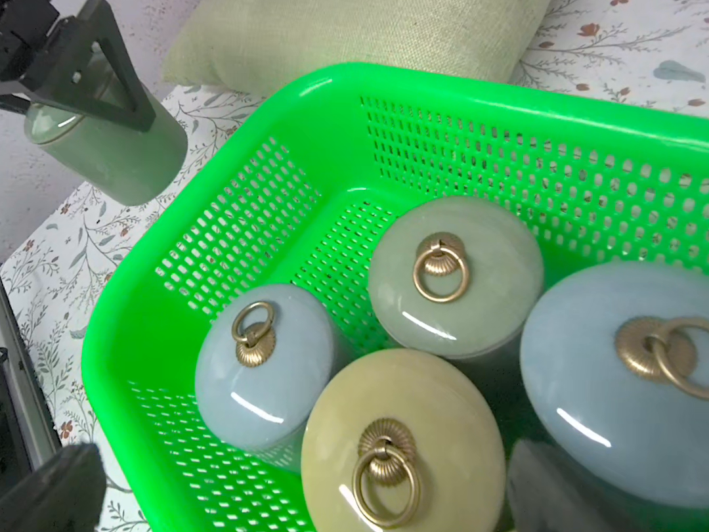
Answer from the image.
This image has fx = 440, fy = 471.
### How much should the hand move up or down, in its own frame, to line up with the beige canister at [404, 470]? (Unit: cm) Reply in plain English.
The up/down offset of the beige canister at [404, 470] from the tool axis, in gripper coordinates, is 5.9 cm down.

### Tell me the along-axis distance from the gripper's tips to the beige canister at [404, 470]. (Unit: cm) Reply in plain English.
Moving straight along its axis, the tool tip reaches the level of the beige canister at [404, 470] after 4.3 cm.

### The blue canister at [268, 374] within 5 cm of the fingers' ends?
No

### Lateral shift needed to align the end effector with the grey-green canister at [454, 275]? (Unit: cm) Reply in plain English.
Measured left/right from the fingertips, the grey-green canister at [454, 275] sits 6.5 cm right.

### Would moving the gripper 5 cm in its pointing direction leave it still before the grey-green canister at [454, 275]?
Yes

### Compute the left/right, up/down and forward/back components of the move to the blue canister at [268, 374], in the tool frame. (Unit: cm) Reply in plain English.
The TCP reaches the blue canister at [268, 374] after a tool-frame translation of 1.9 cm left, 6.8 cm down and 9.6 cm forward.

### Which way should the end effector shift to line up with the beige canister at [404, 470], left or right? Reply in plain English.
From the hand's current position, the beige canister at [404, 470] is to the right.

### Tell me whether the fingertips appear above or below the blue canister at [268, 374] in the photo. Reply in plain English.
The fingertips appear below the blue canister at [268, 374] in the photo.

